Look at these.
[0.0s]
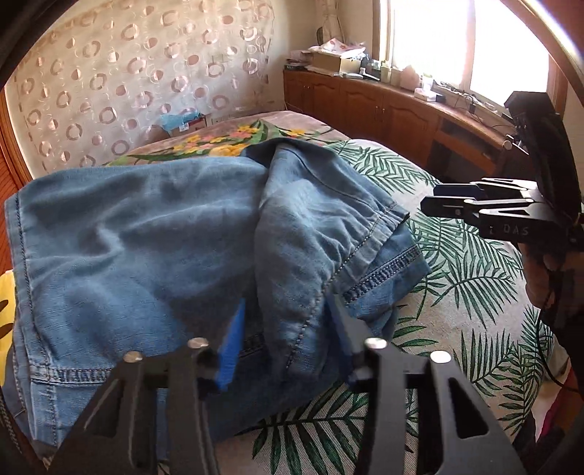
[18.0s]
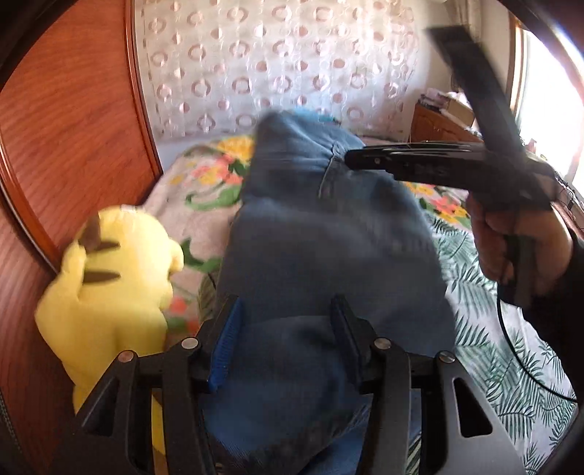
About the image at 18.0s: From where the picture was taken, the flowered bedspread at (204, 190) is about 67.2cm away.
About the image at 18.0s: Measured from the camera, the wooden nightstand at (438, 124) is 133.9cm away.
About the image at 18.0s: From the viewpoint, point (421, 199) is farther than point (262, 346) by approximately 67.9cm.
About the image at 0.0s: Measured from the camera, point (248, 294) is 12.0cm away.
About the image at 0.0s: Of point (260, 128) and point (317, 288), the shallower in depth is point (317, 288).
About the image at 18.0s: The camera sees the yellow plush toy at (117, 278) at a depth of 29.2cm.
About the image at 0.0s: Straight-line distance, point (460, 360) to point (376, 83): 159.6cm.
